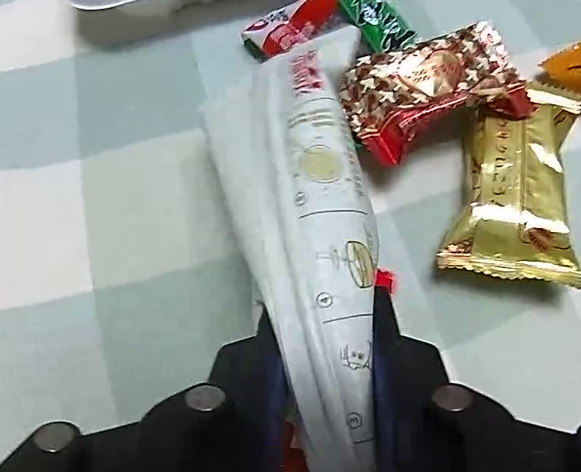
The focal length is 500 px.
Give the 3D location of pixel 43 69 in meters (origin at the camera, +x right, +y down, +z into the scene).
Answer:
(-0.113, -0.071, 0.195)

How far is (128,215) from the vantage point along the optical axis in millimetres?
172

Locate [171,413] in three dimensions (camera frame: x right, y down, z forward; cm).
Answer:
(-2.0, 3.0, 7.8)

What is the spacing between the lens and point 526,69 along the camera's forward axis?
204 mm

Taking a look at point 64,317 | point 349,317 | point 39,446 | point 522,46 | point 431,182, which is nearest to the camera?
point 39,446

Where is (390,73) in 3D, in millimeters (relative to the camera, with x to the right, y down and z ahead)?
(36, -59, 172)

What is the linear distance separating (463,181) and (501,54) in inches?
2.16

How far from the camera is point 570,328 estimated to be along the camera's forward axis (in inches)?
6.26

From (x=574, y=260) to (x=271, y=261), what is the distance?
11.0 cm

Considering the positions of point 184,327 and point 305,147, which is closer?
point 305,147

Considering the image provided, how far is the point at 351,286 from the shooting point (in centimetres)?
10.5

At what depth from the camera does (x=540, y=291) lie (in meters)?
0.165

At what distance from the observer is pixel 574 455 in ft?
0.210

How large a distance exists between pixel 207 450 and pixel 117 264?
0.104 m

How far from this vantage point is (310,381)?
0.339 feet

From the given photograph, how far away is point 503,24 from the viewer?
214 mm

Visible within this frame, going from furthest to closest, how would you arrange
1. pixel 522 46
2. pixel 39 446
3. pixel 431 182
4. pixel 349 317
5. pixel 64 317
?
pixel 522 46 > pixel 431 182 > pixel 64 317 > pixel 349 317 > pixel 39 446

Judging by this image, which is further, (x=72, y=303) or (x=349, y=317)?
(x=72, y=303)

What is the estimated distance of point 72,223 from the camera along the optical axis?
0.555 ft

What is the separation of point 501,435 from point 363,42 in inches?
6.36

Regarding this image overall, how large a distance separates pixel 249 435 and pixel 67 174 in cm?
13.7

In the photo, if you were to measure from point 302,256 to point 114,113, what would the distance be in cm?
12.3
